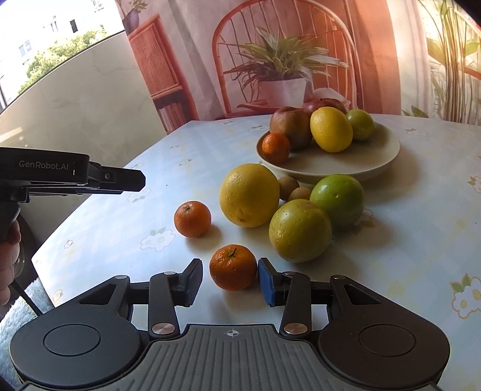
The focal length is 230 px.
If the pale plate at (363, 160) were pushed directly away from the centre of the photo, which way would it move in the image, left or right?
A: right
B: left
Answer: A
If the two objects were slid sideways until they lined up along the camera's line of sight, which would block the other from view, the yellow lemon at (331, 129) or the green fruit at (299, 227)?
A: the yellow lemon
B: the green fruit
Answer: B
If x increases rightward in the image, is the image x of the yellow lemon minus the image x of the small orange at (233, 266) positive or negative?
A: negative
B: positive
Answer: B
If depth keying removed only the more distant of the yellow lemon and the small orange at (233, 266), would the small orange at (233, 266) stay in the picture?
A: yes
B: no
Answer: A
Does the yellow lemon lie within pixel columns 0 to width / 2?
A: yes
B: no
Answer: B
